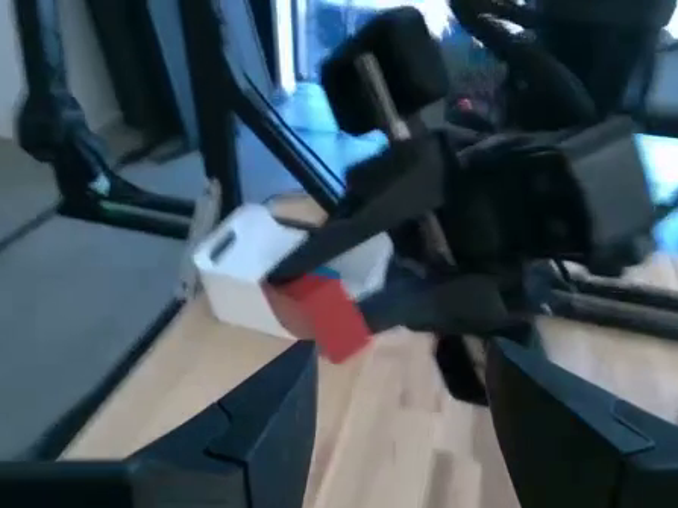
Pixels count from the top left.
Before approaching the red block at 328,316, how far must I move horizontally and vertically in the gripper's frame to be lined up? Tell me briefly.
Go 22 mm to the left and 22 mm down.
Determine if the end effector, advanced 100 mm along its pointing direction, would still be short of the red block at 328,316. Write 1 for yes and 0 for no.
0
